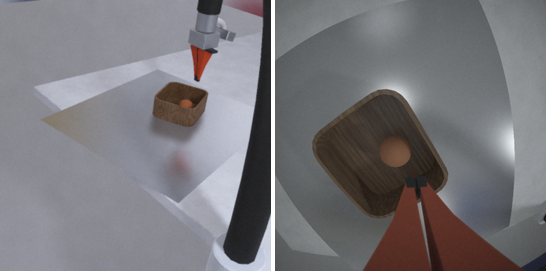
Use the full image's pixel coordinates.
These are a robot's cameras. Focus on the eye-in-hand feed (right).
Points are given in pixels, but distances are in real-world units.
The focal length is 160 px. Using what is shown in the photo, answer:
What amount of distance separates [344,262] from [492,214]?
7.930 ft

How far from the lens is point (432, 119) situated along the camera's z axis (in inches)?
8.41

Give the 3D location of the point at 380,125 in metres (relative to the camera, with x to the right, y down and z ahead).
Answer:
(-0.039, -0.013, 0.206)

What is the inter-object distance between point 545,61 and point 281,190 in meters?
0.559

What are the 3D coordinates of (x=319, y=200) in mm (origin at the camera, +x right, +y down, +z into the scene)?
(-161, 116, 235)

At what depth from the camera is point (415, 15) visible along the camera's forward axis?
171mm

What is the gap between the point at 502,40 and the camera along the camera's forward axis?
188 millimetres

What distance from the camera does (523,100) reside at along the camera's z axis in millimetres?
219

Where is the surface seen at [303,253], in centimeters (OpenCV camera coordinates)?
(-163.5, 183.2, 157.4)

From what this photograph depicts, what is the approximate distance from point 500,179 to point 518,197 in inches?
3.78

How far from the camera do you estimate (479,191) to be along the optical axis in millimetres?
258

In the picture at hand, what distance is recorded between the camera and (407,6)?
16.6cm

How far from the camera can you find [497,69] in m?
0.201

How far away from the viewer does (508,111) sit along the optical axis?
0.221m

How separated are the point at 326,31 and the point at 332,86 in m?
0.081

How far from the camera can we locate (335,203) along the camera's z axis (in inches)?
9.39

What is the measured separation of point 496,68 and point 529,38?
0.360 ft
